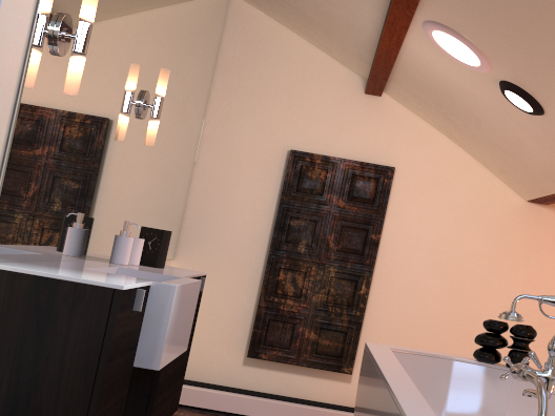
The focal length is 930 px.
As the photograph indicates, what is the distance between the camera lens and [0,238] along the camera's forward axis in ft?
8.39

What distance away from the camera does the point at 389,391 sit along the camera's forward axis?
2.84m

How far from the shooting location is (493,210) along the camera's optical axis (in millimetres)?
5640

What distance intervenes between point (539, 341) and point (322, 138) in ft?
5.99

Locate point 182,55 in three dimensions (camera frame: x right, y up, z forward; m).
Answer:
(-0.46, 0.75, 4.63)

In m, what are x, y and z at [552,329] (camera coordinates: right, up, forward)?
(1.68, -0.74, 5.59)

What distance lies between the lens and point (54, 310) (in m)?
2.48

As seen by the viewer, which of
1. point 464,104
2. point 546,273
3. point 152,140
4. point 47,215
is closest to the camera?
point 47,215

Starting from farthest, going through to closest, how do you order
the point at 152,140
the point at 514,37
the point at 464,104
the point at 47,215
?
the point at 464,104 > the point at 152,140 > the point at 514,37 > the point at 47,215

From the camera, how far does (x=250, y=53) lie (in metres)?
5.78

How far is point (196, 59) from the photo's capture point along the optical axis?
5.04 meters

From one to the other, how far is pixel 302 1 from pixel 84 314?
289 centimetres

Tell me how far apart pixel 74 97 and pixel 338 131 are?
2.92 m

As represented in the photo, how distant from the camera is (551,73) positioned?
11.2ft

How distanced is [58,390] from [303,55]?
3.66 meters

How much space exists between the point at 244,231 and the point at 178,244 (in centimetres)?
41

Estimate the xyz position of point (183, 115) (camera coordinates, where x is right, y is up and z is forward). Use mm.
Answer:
(-494, 490, 4991)

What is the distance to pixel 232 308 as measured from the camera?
5.68 metres

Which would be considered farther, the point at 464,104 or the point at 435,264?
the point at 435,264

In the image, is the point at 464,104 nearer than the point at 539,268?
Yes

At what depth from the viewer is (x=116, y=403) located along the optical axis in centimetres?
273

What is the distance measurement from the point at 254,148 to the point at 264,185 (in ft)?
0.76

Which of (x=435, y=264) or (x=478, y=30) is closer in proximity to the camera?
(x=478, y=30)
